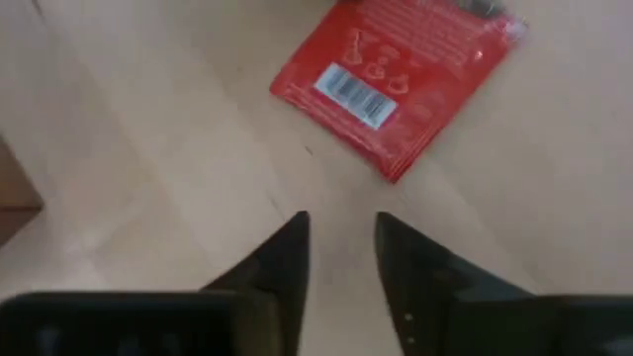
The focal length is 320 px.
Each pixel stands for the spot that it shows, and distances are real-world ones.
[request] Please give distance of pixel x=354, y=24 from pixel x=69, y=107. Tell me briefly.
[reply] Estimated: 138 millimeters.
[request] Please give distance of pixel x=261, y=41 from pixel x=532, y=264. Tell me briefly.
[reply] Estimated: 133 millimeters.
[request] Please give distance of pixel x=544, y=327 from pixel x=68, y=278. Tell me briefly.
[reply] Estimated: 179 millimeters.
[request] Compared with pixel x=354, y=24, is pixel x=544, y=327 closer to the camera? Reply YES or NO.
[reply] YES
